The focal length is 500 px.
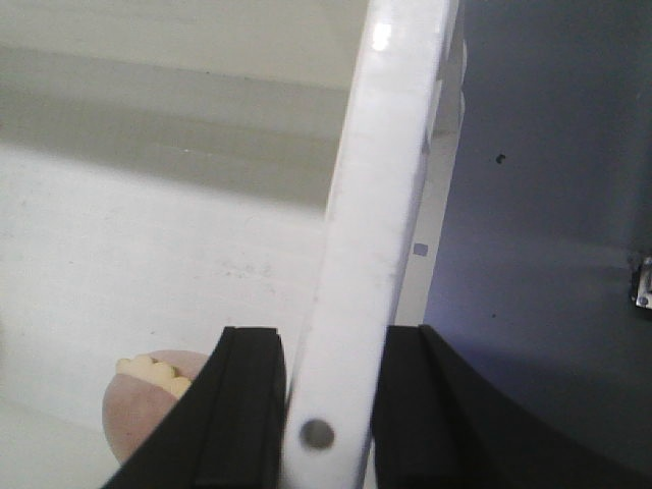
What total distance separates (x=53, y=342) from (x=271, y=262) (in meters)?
0.173

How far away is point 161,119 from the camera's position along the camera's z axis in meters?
0.360

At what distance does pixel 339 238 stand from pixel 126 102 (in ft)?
1.072

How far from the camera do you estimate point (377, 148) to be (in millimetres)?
94

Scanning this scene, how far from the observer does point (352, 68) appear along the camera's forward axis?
0.288 meters

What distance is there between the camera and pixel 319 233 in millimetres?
342

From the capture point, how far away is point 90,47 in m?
0.354

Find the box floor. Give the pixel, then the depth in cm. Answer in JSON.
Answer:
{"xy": [245, 270], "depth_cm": 32.7}

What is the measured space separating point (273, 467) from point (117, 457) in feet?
0.813

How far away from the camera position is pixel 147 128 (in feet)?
1.186

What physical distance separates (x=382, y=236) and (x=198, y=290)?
258 millimetres

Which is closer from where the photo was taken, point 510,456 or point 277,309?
point 510,456

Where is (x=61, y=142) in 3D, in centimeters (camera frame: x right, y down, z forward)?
(-19.6, -6.5, 37.7)

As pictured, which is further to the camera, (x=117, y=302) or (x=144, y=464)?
(x=117, y=302)

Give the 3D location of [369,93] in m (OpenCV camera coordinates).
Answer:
(0.008, -0.026, 0.095)

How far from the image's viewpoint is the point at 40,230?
1.242ft

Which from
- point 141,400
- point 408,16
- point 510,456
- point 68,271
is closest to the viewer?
point 510,456

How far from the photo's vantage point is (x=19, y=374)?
1.212 feet
